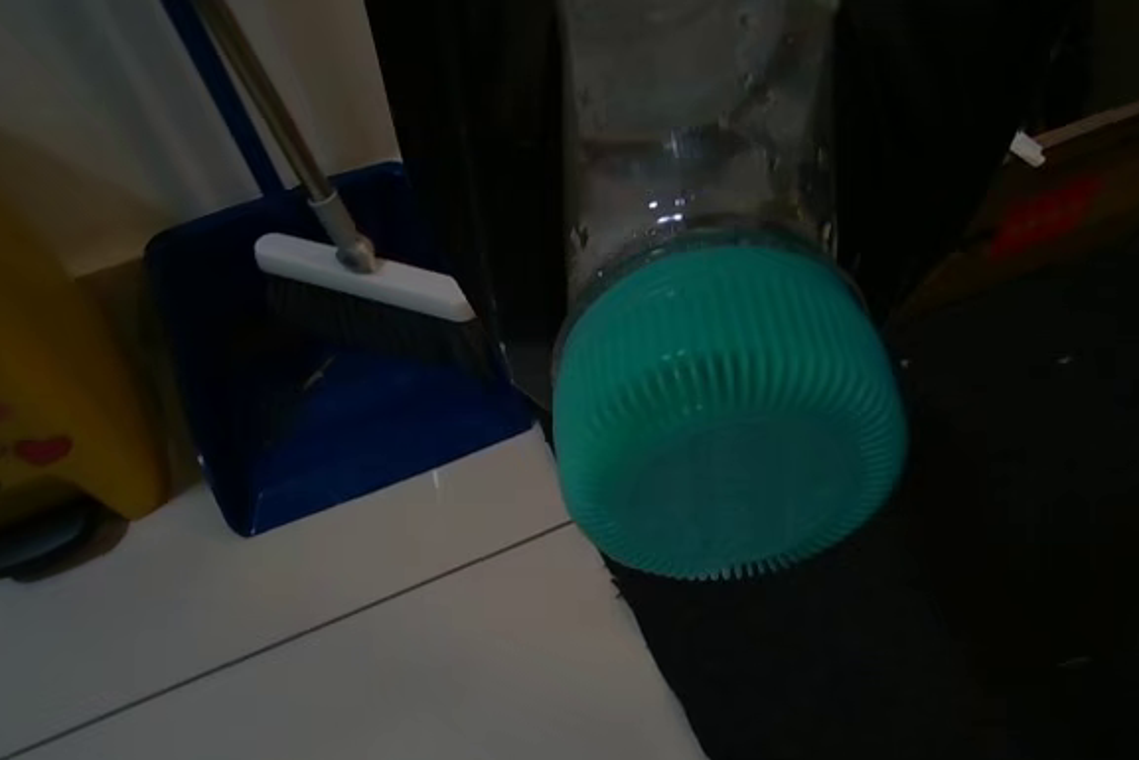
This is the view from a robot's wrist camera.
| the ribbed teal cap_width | 2.9 cm |
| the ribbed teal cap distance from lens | 6.1 cm |
